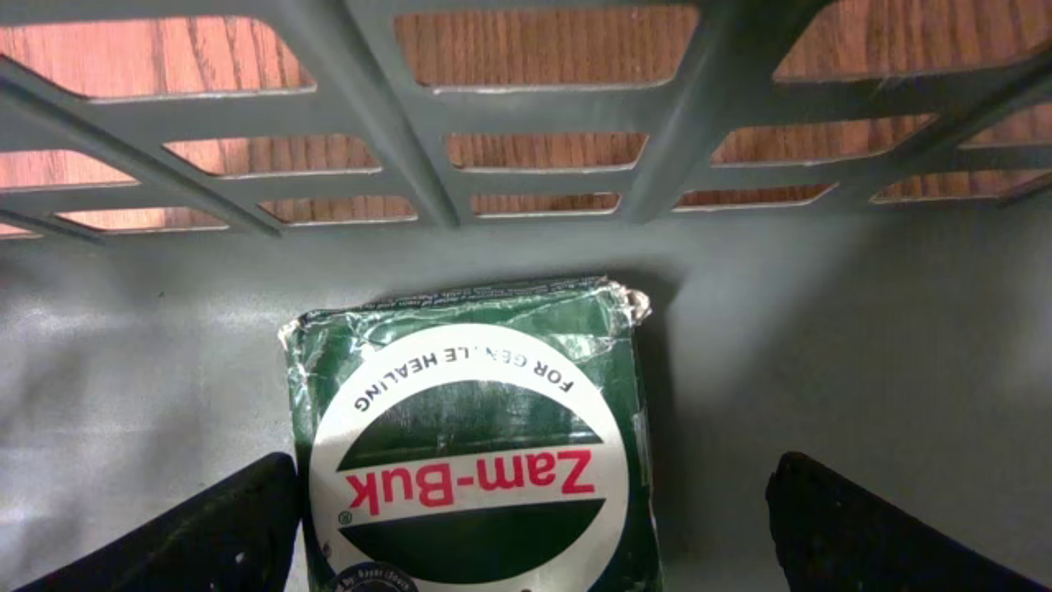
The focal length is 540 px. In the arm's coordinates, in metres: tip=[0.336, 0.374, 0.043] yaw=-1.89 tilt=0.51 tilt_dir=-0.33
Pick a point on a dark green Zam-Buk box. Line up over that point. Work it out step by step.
Dark green Zam-Buk box: pixel (469, 418)
Where the gripper would land: (524, 486)
Gap right in the picture ≈ -0.010 m
Gap up in the picture ≈ 0.011 m
Picture right, in the arm's axes = (cos(yaw), sin(yaw)) = (cos(-1.89), sin(-1.89)) = (-0.314, -0.949)
Picture up, in the arm's axes = (-sin(yaw), cos(yaw)) = (0.949, -0.314)
Move = gap right × picture right + gap up × picture up = -0.010 × (-0.314, -0.949) + 0.011 × (0.949, -0.314) = (0.014, 0.006) m
New position = tip + move = (0.336, 0.374) + (0.014, 0.006) = (0.350, 0.380) m
Distance to move = √(0.014² + 0.006²) = 0.015 m
Lined up before moving (within 0.02 m)? 0.015 < 0.02, so yes
